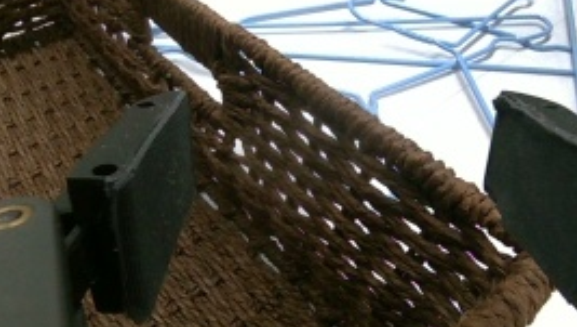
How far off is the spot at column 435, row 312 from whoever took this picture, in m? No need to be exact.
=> 0.16 m
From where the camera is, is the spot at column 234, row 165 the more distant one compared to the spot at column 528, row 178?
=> Yep
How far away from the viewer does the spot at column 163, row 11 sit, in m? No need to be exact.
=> 0.23 m
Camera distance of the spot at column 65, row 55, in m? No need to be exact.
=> 0.36 m
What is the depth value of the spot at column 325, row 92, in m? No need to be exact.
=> 0.16 m
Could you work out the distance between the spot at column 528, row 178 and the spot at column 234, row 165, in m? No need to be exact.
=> 0.16 m
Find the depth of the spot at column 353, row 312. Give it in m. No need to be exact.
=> 0.21 m
